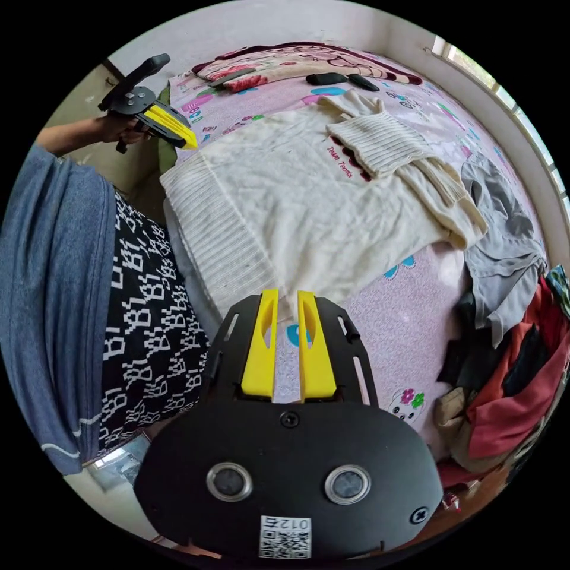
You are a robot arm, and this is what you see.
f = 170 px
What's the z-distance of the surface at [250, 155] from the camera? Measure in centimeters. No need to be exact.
29 cm.
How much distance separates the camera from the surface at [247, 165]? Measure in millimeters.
286 mm.
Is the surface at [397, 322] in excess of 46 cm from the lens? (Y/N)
N.
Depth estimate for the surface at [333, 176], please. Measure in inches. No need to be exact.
11 in.
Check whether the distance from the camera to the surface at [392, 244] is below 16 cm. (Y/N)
N.
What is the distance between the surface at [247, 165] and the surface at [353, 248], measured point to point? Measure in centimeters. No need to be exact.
27 cm.
